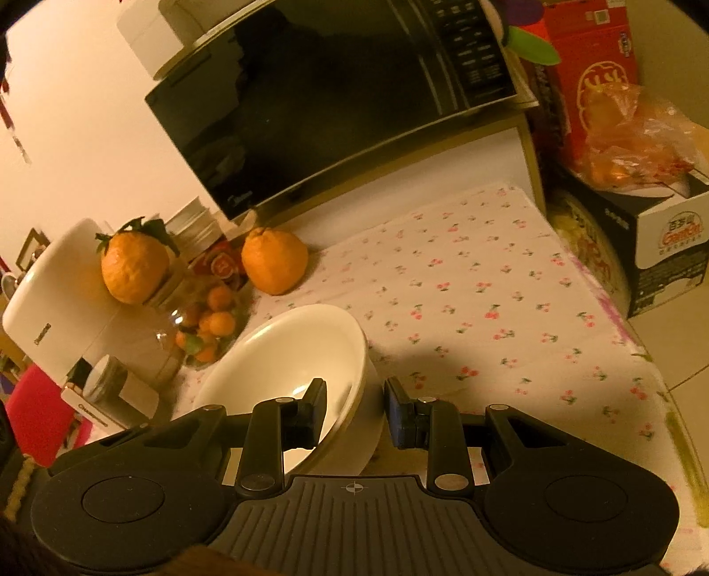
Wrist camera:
Along the viewing direction, how far away is the tabletop located at (x=488, y=283)? Use a full sentence.
Answer:
The camera's distance to the tabletop located at (x=488, y=283) comes out to 30.9 centimetres.
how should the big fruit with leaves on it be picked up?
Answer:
grip gently around its sides, don't squeeze
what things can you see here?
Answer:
there's a bowl, two large oranges, a jar of small orange fruit, a microwave, some boxes and a patterned tablecloth.
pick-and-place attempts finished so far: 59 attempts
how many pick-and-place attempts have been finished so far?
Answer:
59 attempts have been finished so far.
Find the real distance, not the image one, between pixel (x=550, y=251) and the tabletop located at (x=488, y=283). Use a full sentence.
Answer:
The straight-line distance between pixel (x=550, y=251) and the tabletop located at (x=488, y=283) is 7.5 centimetres.
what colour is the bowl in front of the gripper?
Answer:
the bowl is white.
